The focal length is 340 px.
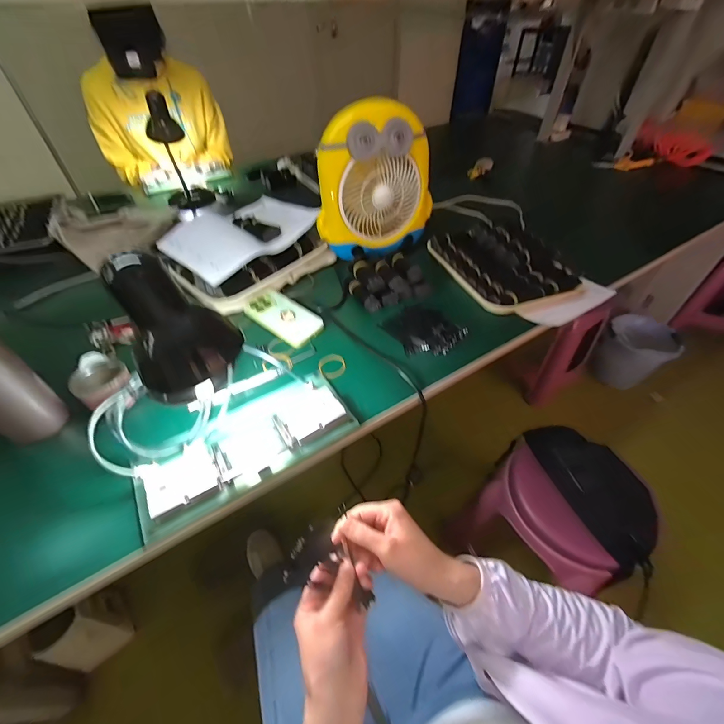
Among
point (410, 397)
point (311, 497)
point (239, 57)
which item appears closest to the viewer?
point (410, 397)

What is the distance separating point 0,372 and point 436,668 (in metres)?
0.669

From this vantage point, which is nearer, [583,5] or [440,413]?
[440,413]

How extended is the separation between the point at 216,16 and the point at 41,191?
0.918 meters

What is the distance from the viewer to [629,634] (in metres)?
0.313

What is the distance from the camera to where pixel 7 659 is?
706 mm

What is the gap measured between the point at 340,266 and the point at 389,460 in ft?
2.487

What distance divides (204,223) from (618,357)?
1.556 metres

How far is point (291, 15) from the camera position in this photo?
131.9 cm

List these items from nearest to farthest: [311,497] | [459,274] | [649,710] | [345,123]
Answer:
[649,710], [345,123], [459,274], [311,497]

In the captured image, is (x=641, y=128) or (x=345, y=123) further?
(x=641, y=128)

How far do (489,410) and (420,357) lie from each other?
1.005 meters

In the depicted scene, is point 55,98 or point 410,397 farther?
point 55,98

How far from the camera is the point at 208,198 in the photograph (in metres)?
1.080

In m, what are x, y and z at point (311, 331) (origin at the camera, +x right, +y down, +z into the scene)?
(-0.091, -0.054, 0.606)

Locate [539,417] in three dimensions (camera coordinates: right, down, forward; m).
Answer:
(0.718, 0.224, 1.364)

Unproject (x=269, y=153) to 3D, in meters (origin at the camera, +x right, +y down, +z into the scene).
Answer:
(-0.462, -1.049, 1.695)

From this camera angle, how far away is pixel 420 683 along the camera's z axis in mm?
443

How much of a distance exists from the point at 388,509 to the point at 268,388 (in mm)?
278

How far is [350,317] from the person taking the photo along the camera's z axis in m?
0.653

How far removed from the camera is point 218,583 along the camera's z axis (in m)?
0.887

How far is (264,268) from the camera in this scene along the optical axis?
0.674 m

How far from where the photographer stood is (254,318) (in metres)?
0.631
